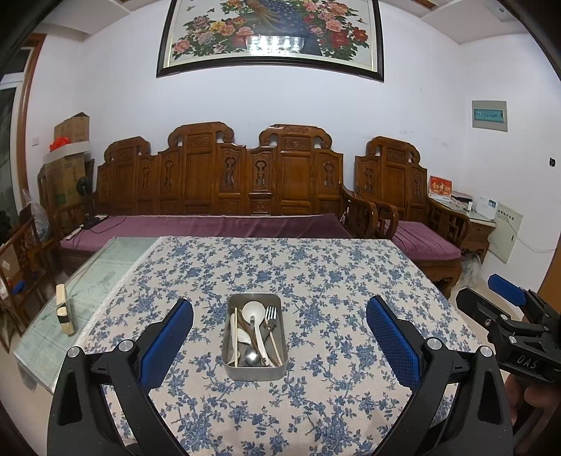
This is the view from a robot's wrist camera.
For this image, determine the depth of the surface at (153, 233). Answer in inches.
Depth: 46.4 inches.
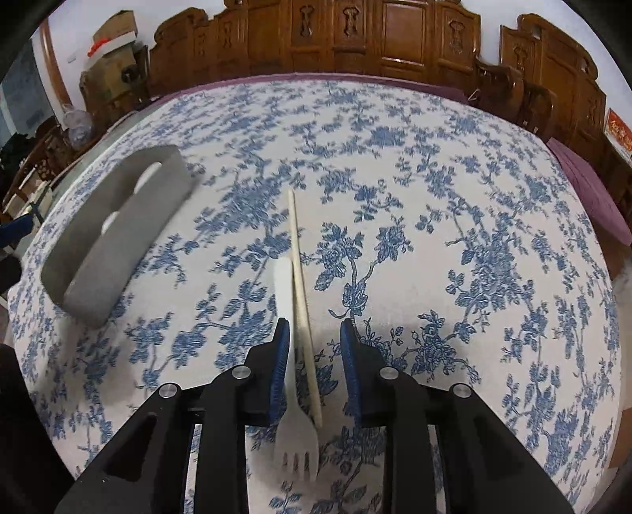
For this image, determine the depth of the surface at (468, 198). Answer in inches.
Depth: 8.2 inches.
